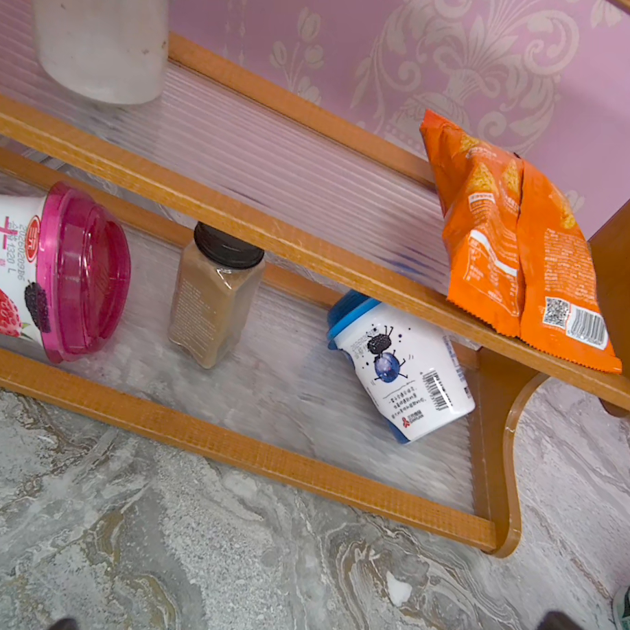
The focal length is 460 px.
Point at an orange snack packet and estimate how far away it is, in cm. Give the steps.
Location: (475, 171)
Endpoints: (469, 136), (501, 332)
Span in pixels = √((501 − 469)² + (332 − 136)²) = 199 px
Actual span ≈ 11.3 cm
Distance from the camera = focal length × actual span / span in pixels = 460 × 11.3 / 199 = 26.1 cm
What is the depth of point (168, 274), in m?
0.383
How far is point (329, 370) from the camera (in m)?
0.399
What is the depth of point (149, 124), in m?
0.248
